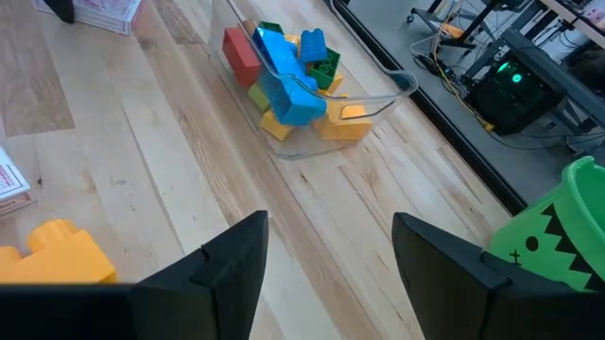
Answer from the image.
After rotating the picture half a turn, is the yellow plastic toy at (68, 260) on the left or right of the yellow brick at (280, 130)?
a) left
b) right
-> b) right
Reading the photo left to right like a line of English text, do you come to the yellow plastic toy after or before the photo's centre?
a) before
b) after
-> a) before
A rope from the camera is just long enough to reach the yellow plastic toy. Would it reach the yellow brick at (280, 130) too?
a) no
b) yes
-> a) no
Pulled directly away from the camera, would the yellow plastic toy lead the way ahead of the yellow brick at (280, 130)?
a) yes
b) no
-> b) no
